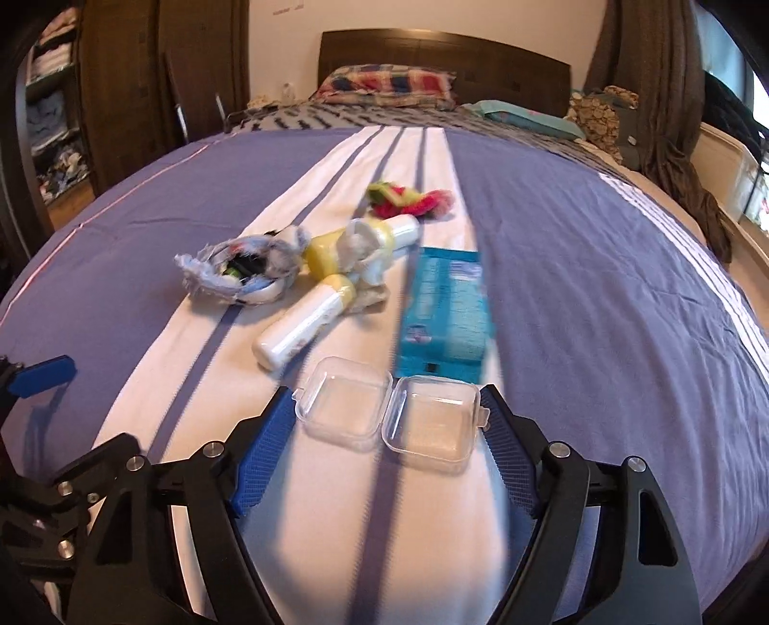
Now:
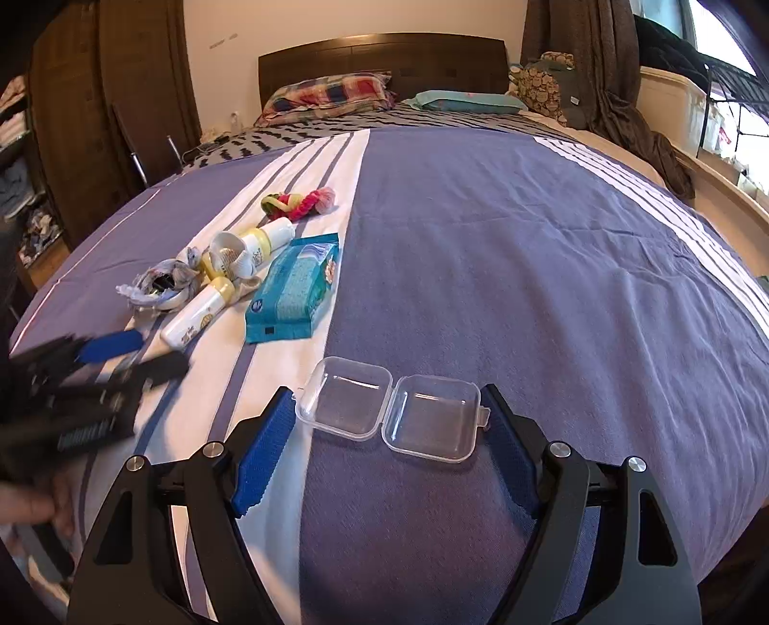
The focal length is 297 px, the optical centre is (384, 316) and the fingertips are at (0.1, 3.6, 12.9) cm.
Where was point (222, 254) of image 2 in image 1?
[352, 248]
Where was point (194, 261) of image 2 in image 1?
[304, 247]
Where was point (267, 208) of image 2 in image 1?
[374, 197]
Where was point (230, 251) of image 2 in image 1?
[365, 247]
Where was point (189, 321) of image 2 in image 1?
[298, 329]
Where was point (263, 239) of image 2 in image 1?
[387, 236]
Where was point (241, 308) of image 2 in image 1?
[365, 322]
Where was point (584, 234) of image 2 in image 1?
[665, 297]
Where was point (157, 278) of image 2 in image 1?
[241, 257]
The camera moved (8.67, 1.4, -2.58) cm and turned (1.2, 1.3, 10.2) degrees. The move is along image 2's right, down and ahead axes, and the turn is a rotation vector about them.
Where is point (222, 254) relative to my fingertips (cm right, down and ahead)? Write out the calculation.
In image 1: (352, 248)
Lens distortion: too large to triangulate
Depth by eye ≈ 18.7 cm
Right of the camera ≈ -11.6 cm
Down from the camera ≈ -4.5 cm
From the fingertips = (right, down, depth) - fingertips = (-11.6, -4.5, 18.7) - (0.1, 3.6, 12.9) = (-11.7, -8.1, 5.8) cm
Between the fingers? no
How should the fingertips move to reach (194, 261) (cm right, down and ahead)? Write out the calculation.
In image 1: (304, 247)
Lens distortion: too large to triangulate
Depth by eye ≈ 18.6 cm
Right of the camera ≈ -14.1 cm
Down from the camera ≈ -4.1 cm
From the fingertips = (right, down, depth) - fingertips = (-14.1, -4.1, 18.6) - (0.1, 3.6, 12.9) = (-14.2, -7.7, 5.7) cm
Between the fingers? no
